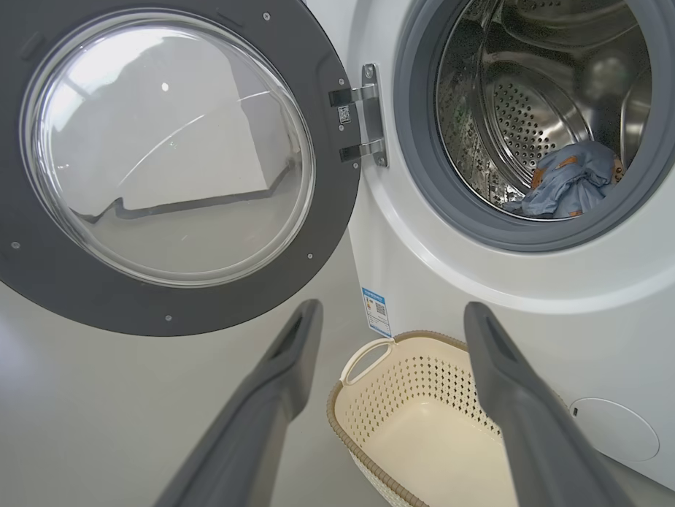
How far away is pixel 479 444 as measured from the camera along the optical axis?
508 millimetres

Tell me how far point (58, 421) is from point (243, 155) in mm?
671

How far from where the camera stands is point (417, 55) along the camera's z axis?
42.2 centimetres

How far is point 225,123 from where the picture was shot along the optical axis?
0.419 metres

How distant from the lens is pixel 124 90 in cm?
37.3

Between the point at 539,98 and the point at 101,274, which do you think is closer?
the point at 101,274

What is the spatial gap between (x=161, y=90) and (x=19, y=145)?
5.36 inches

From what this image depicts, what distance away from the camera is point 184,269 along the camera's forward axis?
0.461 m

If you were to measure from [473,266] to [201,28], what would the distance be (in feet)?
1.406

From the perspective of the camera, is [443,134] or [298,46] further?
[443,134]

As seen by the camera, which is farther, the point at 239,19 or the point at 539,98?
the point at 539,98

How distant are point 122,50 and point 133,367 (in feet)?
2.291

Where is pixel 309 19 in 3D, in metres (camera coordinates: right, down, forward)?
(-0.032, -0.274, 0.418)

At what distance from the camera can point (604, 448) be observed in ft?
1.379

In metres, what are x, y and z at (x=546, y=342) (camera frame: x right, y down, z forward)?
(0.267, 0.114, 0.423)

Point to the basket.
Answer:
(353, 443)

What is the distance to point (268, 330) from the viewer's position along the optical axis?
2.832 ft

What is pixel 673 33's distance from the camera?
0.230 metres
